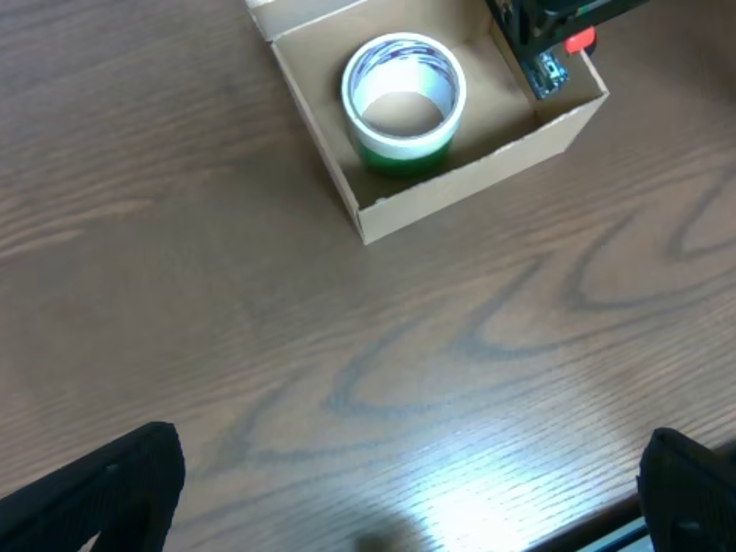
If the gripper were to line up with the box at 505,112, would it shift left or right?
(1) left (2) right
2

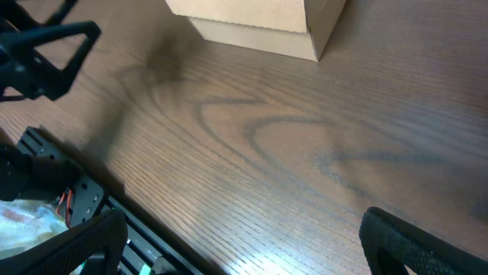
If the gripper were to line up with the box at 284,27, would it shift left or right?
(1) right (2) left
1

